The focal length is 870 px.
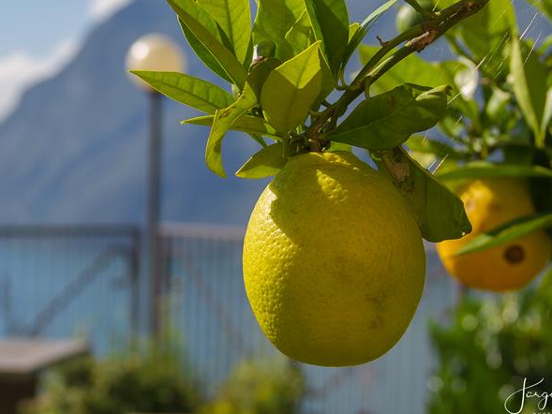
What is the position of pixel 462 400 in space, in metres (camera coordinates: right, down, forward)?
(0.57, 0.60, 2.76)

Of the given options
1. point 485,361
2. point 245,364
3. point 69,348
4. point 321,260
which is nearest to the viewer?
point 321,260

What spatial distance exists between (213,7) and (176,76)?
3 cm

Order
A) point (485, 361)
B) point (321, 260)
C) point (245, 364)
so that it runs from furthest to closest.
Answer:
point (245, 364) → point (485, 361) → point (321, 260)

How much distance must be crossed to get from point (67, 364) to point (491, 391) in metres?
2.68

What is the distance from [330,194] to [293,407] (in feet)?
15.9

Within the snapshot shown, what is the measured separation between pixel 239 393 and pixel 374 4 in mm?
4857

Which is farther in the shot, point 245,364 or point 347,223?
point 245,364

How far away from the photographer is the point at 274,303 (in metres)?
0.36

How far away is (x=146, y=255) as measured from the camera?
612 cm

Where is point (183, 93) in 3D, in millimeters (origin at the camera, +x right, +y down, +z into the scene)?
(-39, -48, 366)

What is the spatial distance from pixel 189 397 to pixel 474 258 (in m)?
4.89

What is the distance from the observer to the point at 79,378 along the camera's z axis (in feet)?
15.6

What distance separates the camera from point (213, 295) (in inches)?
258

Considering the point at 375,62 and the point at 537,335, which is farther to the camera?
the point at 537,335

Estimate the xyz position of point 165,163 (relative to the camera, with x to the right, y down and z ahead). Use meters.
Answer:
(-2.27, -0.90, 17.89)

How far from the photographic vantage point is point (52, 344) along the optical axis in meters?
4.56

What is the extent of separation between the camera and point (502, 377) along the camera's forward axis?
305 cm

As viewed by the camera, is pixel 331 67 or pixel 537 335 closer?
pixel 331 67

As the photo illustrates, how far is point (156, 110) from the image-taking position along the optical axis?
544cm

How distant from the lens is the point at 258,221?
0.37 m

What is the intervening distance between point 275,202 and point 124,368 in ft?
15.8

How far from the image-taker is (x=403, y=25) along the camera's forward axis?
598 millimetres
